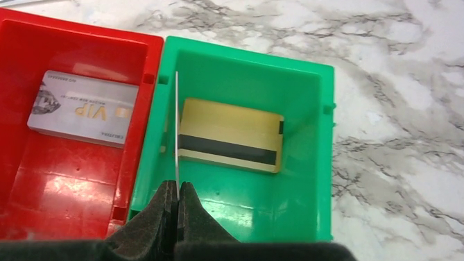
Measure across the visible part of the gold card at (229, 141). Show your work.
Real span ≈ 5.2 cm
Opposite edges: (226, 163), (236, 105)
Apparent span = √((236 − 226)² + (163 − 105)²) = 59 px
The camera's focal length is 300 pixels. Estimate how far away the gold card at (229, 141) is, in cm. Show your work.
Distance = focal length × real span ÷ apparent span = 300 × 5.2 ÷ 59 = 26.4 cm
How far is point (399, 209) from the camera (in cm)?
26.5
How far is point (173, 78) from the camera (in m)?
0.21
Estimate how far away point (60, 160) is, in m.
0.26
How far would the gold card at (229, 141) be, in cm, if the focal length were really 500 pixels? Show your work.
Distance = focal length × real span ÷ apparent span = 500 × 5.2 ÷ 59 = 44.1 cm
